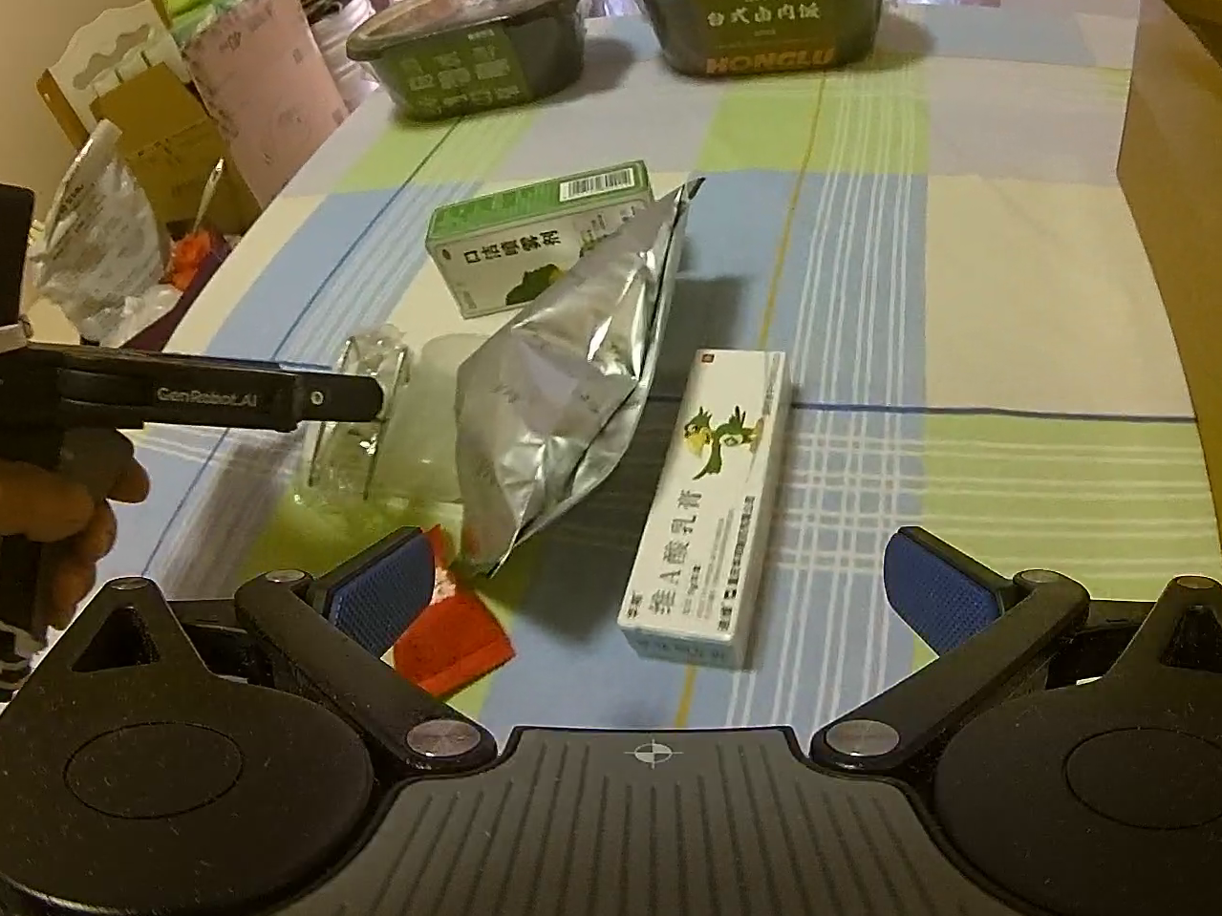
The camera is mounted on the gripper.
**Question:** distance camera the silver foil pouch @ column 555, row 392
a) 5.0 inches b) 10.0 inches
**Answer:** b

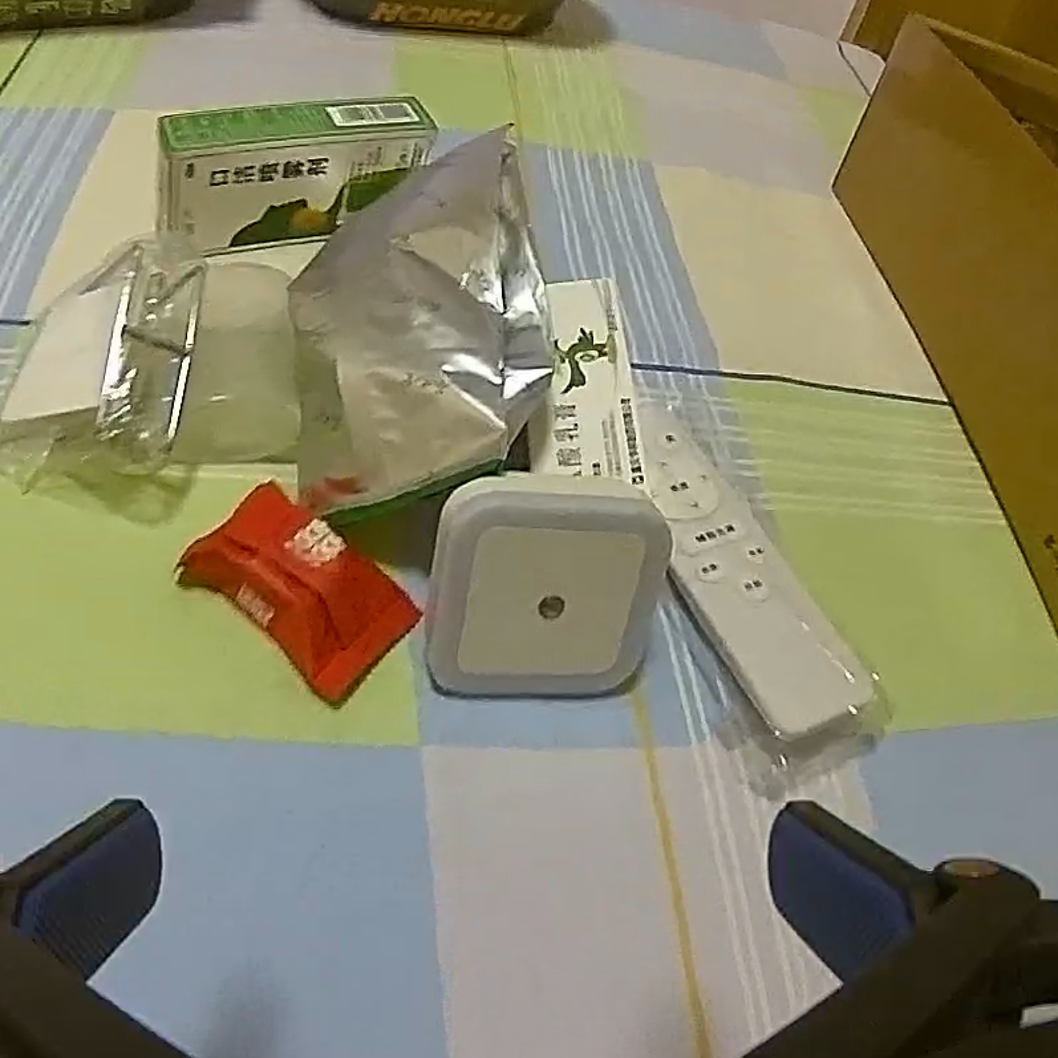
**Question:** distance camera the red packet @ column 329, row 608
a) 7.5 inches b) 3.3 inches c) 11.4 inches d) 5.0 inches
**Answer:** c

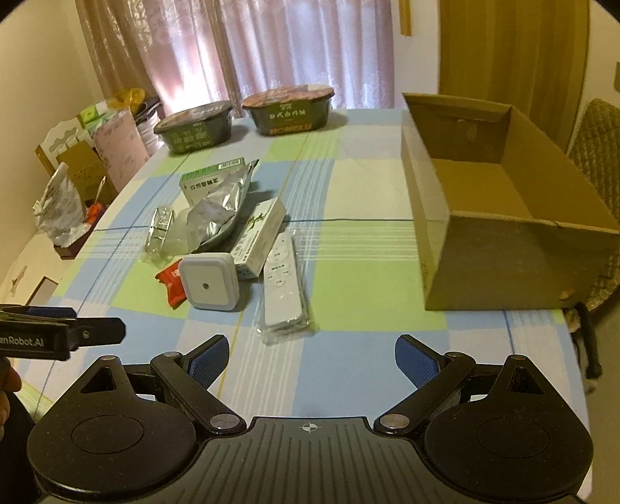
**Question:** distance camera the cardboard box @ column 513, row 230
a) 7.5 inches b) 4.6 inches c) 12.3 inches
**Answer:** a

